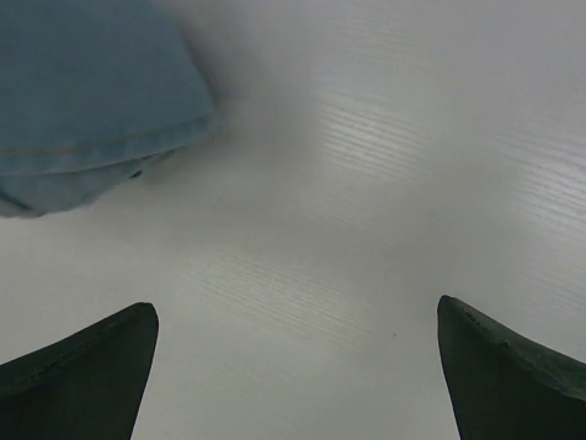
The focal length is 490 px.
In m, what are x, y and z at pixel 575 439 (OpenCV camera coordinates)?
(0.042, 0.032, 0.067)

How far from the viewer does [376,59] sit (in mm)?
325

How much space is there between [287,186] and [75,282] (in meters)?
0.227

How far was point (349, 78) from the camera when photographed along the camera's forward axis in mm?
333

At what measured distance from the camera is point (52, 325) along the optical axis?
459mm

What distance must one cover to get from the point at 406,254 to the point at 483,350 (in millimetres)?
218

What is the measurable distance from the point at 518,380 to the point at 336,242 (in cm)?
25.4

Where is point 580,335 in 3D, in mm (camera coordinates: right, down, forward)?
(173, 69, 280)

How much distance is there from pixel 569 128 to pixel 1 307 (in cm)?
51.5

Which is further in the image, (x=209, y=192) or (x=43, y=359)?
(x=209, y=192)

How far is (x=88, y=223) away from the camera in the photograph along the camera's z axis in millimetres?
434

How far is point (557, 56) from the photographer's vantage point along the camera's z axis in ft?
0.925

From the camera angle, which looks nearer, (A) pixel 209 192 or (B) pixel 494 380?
(B) pixel 494 380

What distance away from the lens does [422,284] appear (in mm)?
317

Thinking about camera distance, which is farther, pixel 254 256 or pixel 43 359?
pixel 254 256

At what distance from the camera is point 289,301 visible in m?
0.357

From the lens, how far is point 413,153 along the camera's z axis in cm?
31.7
